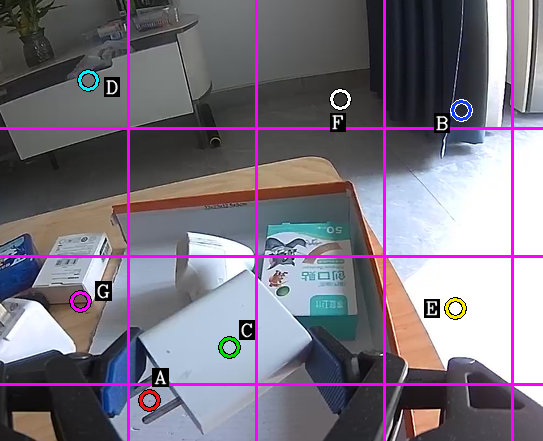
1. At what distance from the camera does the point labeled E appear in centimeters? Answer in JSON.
{"value_cm": 76.3}
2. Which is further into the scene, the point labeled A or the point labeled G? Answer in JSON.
{"value": "point labeled G"}
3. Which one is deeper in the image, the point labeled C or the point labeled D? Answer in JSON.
{"value": "point labeled D"}
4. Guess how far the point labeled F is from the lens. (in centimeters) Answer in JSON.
{"value_cm": 157.2}
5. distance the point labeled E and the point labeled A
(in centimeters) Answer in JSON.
{"value_cm": 68.8}
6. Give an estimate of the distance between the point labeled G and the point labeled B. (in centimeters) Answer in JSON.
{"value_cm": 114.2}
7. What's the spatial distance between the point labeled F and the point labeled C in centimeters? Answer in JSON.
{"value_cm": 156.9}
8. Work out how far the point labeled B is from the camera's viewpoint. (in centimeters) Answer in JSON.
{"value_cm": 110.6}
